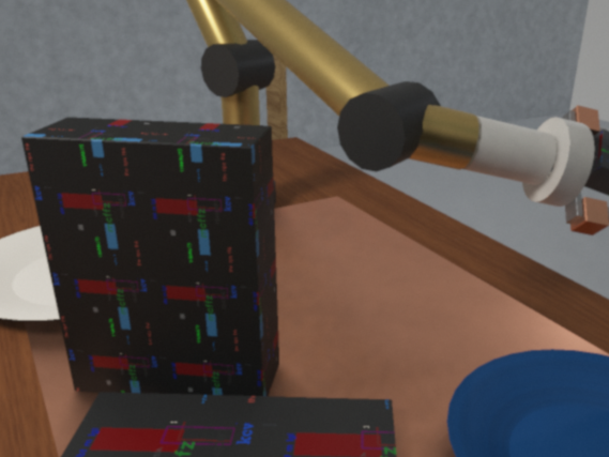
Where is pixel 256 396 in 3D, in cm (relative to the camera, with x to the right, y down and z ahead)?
(-3.6, 12.7, 45.5)

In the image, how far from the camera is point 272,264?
1.510 feet

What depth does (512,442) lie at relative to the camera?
41.4 cm

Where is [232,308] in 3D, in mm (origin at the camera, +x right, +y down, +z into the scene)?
(-51, 57, 429)

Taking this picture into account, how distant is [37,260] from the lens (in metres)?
0.69

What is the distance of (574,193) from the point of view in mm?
513

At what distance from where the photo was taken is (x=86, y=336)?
18.14 inches

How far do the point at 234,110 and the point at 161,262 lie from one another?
1.318 feet

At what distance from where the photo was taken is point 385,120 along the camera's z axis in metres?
0.48

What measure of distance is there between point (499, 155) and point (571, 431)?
228 millimetres

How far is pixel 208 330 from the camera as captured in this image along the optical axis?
440mm

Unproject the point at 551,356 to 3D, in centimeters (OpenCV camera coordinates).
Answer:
(20.0, 10.4, 47.6)

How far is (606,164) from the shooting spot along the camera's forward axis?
1.729ft

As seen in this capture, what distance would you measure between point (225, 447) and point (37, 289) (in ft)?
1.06

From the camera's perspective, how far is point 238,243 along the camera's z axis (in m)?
0.41

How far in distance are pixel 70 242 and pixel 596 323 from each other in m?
0.47

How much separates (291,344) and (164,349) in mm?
127
